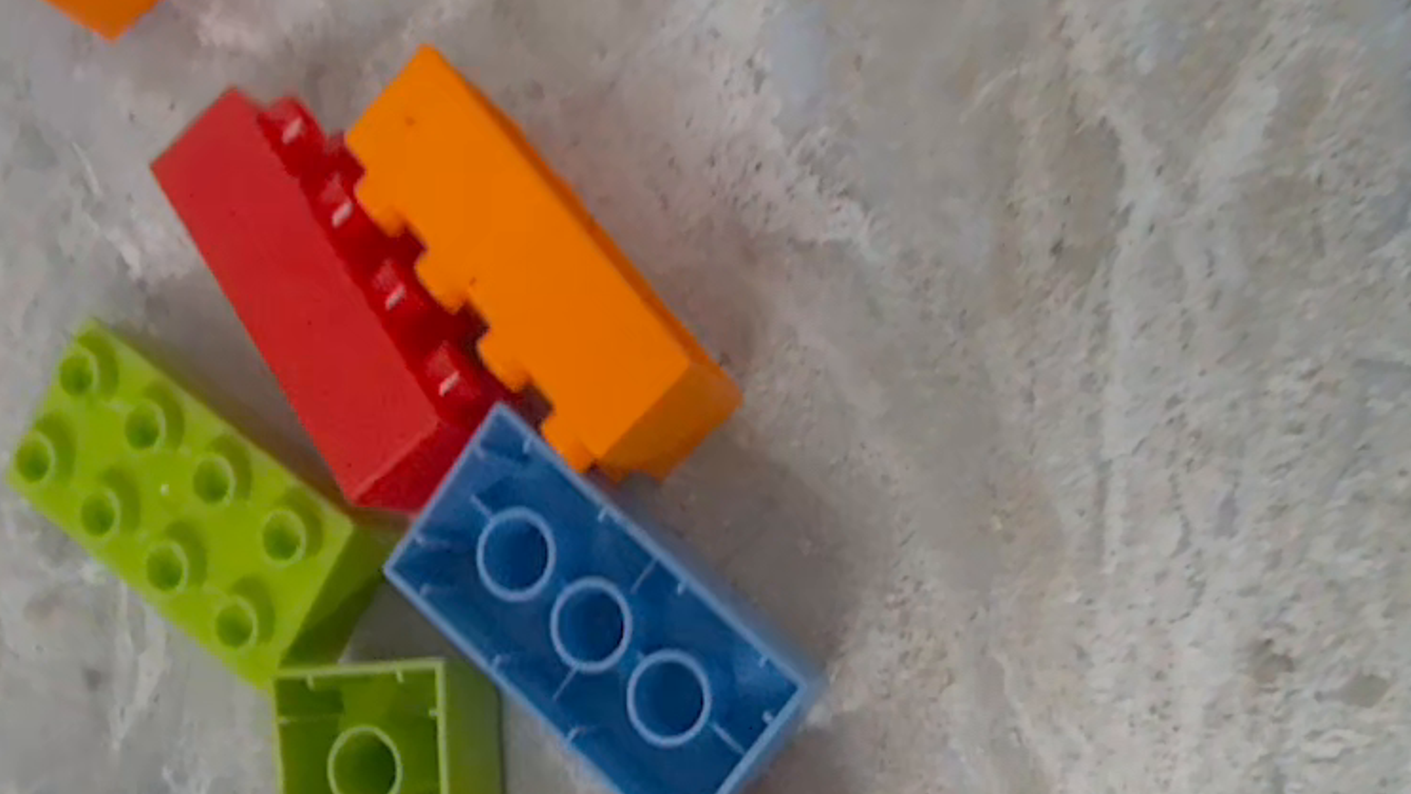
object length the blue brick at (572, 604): 6.5 centimetres.
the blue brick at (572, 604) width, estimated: 3.2 centimetres.
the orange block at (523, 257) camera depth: 19.1 centimetres.
